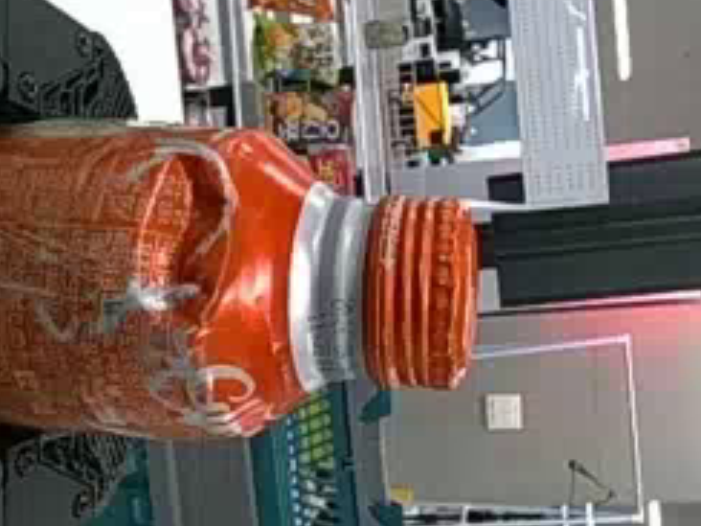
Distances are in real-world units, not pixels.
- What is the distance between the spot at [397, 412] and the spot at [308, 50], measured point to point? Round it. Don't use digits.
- One hundred thirty-eight centimetres.
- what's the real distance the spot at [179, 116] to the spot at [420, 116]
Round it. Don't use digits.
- Seven hundred thirty-four centimetres.
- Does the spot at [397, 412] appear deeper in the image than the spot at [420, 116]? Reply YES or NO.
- NO.
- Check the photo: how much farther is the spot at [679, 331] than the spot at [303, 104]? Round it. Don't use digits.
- Fifty-seven centimetres.
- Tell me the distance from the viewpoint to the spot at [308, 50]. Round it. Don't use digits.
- One hundred fifty-five centimetres.
